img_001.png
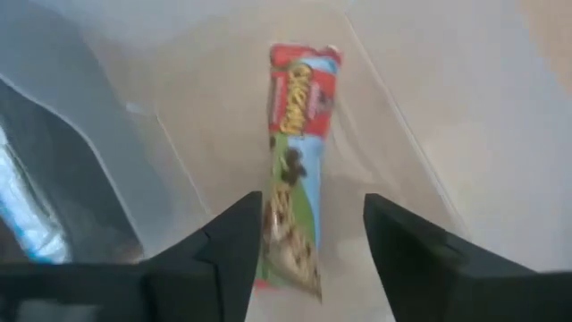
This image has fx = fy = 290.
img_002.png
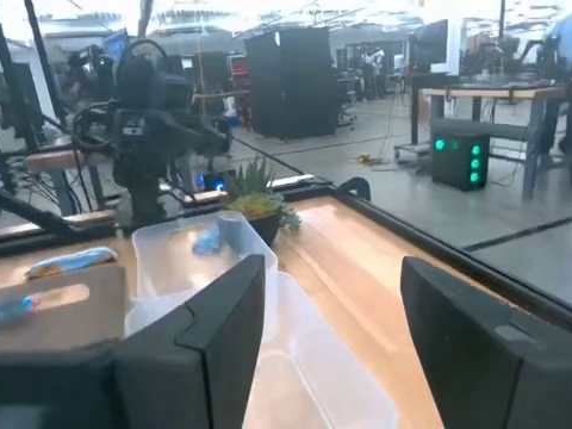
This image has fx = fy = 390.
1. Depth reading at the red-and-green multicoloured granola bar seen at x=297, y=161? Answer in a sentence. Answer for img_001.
The z-distance from the camera to the red-and-green multicoloured granola bar seen at x=297, y=161 is 12.6 centimeters.
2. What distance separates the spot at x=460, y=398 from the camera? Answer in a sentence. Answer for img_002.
The camera sees the spot at x=460, y=398 at a depth of 7.6 centimeters.
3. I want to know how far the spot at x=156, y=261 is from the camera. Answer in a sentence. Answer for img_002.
The spot at x=156, y=261 sits 58.2 centimeters from the camera.
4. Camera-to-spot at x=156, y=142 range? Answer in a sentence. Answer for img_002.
Measured from the camera, the spot at x=156, y=142 is 55.7 centimeters away.
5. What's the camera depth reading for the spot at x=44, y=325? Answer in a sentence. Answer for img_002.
The spot at x=44, y=325 is at a depth of 39.4 centimeters.
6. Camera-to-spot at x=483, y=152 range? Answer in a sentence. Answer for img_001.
Measured from the camera, the spot at x=483, y=152 is 15.3 centimeters away.
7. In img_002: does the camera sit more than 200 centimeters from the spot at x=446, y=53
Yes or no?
Yes.
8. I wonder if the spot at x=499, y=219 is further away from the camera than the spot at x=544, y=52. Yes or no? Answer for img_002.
No.
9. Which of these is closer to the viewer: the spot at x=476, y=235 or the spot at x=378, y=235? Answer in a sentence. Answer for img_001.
Looking at the spot at x=476, y=235 and the spot at x=378, y=235, the camera sits closer to the spot at x=378, y=235.
